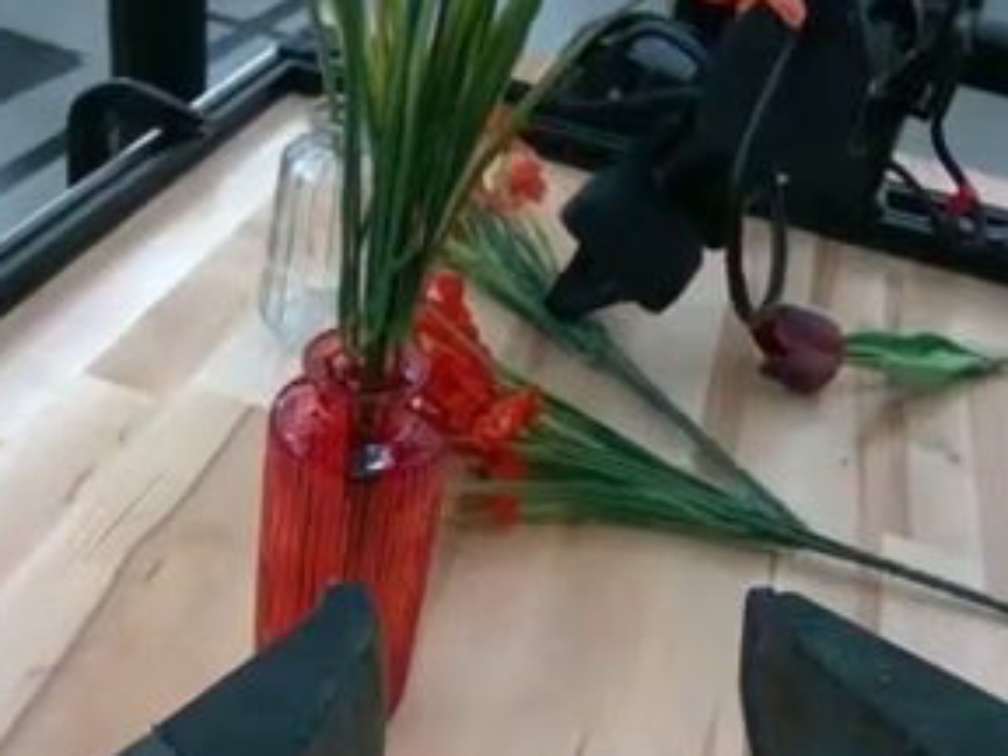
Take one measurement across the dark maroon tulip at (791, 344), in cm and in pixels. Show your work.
True size ≈ 4.6 cm
Edges: (754, 326), (839, 368)
Size in pixels = sqrt((839 - 754)^2 + (368 - 326)^2) = 95 px
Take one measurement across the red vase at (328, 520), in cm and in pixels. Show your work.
True size ≈ 5.1 cm
Edges: (262, 514), (437, 530)
Size in pixels = sqrt((437 - 262)^2 + (530 - 514)^2) = 176 px
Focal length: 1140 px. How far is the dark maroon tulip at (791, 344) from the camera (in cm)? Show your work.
Distance from the camera = focal length * true size / size in pixels = 1140 * 4.6 / 95 = 55.2 cm
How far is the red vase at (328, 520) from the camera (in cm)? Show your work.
Distance from the camera = focal length * true size / size in pixels = 1140 * 5.1 / 176 = 33.0 cm
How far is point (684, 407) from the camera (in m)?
0.54
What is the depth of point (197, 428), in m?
0.48
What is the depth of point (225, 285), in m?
0.56
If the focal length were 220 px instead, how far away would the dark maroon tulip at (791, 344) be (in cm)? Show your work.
Distance from the camera = focal length * true size / size in pixels = 220 * 4.6 / 95 = 10.7 cm
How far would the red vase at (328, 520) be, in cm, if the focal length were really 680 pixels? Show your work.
Distance from the camera = focal length * true size / size in pixels = 680 * 5.1 / 176 = 19.7 cm
